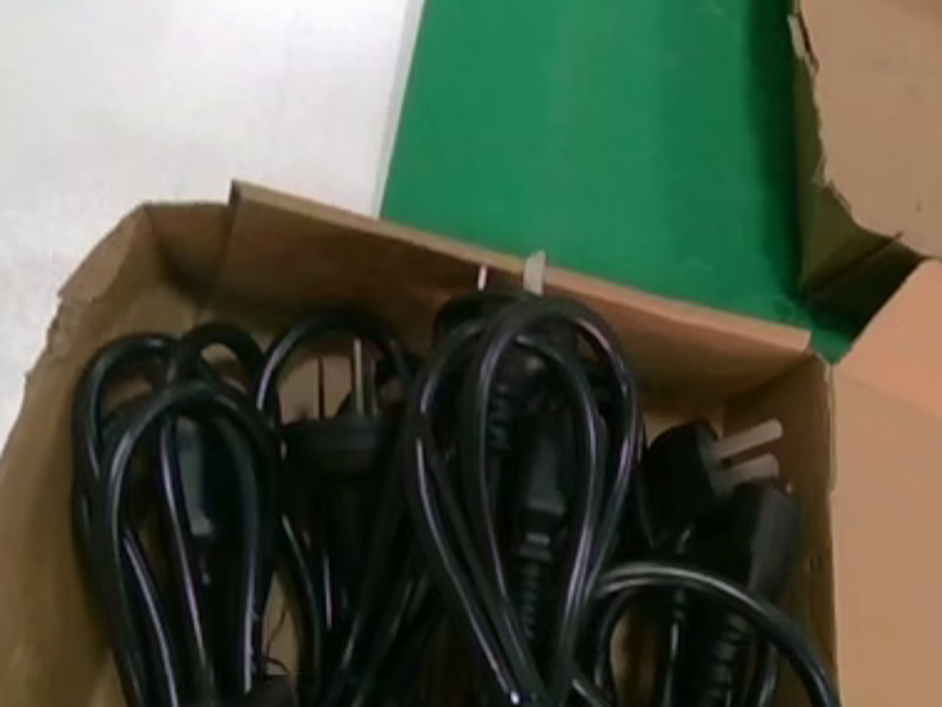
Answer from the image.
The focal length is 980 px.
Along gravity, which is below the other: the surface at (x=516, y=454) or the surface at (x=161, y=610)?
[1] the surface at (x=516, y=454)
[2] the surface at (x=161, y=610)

2

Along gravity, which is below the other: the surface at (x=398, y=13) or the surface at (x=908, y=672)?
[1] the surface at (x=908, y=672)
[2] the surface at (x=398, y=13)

2

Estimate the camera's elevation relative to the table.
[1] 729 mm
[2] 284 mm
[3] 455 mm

2

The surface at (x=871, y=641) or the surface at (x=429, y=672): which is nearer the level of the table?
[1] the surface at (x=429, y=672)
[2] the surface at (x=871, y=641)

1

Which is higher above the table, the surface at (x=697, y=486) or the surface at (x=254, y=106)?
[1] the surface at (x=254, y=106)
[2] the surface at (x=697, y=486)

2

